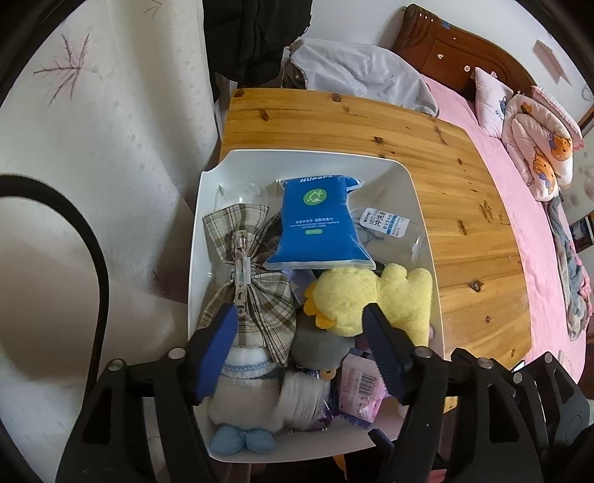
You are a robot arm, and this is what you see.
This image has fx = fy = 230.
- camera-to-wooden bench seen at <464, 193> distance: 341 millimetres.
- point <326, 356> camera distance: 176 millimetres.
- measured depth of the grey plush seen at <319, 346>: 178 millimetres.
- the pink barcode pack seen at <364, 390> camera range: 166 millimetres.
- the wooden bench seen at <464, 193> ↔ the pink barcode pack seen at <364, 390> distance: 388 millimetres.
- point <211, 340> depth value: 76 millimetres.
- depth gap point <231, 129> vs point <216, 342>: 251 millimetres.
